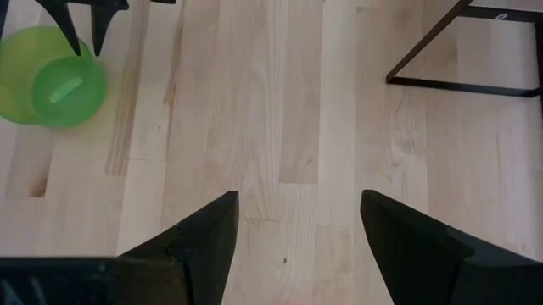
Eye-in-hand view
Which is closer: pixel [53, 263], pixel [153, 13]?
Pixel [53, 263].
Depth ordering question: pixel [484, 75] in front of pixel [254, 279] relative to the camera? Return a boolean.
False
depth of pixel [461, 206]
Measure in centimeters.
Approx. 33.8 cm.
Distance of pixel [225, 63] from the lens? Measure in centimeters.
Approx. 35.7 cm.
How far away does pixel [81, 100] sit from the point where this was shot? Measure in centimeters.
Approx. 33.7 cm.
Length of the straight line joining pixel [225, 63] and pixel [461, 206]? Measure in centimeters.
Approx. 35.0 cm.
